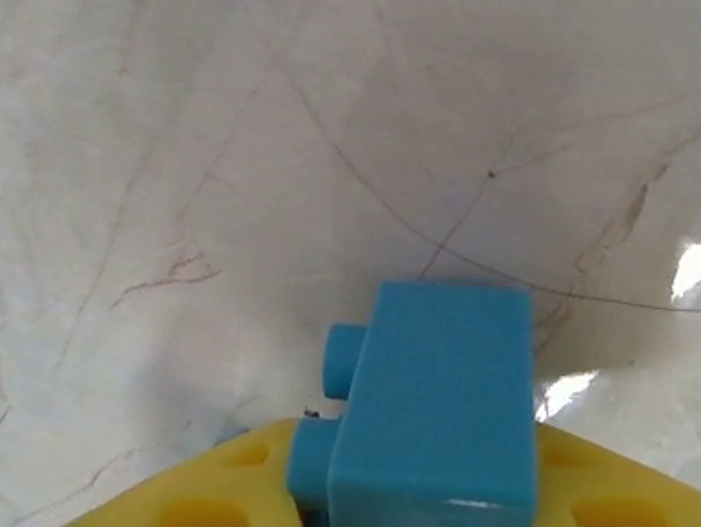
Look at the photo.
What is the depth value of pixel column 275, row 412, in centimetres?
about 12 centimetres
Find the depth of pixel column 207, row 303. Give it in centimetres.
about 11 centimetres
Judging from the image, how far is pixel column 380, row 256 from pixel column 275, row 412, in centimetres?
about 4 centimetres
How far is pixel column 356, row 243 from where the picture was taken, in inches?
about 4 inches
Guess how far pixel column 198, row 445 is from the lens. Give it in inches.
about 5 inches
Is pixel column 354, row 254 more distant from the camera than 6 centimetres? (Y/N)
Y
